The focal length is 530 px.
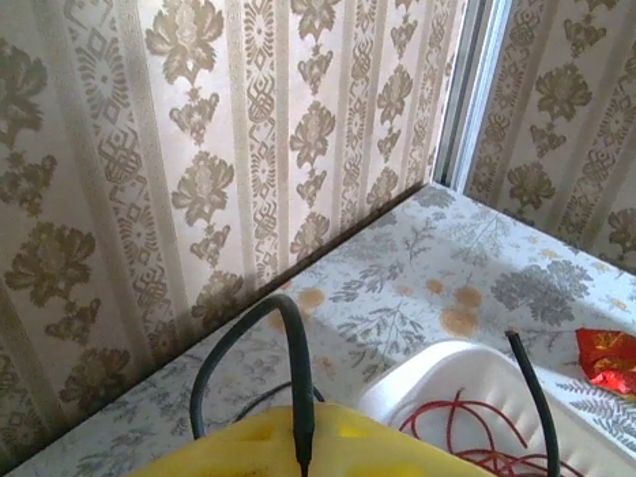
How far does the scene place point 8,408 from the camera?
16.18 inches

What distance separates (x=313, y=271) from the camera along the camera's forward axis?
621mm

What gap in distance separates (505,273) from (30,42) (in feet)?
1.75

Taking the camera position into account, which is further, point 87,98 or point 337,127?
point 337,127

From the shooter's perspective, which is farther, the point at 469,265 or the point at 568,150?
the point at 568,150

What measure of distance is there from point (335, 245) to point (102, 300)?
32.8 centimetres

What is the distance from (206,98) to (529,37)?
1.448 feet

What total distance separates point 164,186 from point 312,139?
182 millimetres

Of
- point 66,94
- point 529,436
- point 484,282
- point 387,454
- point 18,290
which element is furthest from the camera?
point 484,282

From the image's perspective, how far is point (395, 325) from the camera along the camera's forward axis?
22.20 inches

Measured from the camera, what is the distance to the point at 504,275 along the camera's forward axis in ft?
2.06

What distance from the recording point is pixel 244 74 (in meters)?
0.44

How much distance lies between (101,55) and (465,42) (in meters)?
0.49

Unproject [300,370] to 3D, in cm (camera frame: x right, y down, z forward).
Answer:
(-0.3, 2.3, 9.4)

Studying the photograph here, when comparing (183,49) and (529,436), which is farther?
(529,436)

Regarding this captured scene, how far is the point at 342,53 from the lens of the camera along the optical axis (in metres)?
0.53

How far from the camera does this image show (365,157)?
64.6 cm

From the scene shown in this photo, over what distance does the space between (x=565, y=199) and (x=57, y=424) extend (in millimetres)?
658

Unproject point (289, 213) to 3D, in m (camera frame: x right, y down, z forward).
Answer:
(-0.031, -0.028, 0.580)

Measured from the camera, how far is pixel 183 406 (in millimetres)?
475

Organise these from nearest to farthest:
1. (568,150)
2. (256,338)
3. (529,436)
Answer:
1. (529,436)
2. (256,338)
3. (568,150)

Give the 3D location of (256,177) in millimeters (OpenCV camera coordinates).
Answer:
(-60, -59, 514)

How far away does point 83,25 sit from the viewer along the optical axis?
0.32 metres
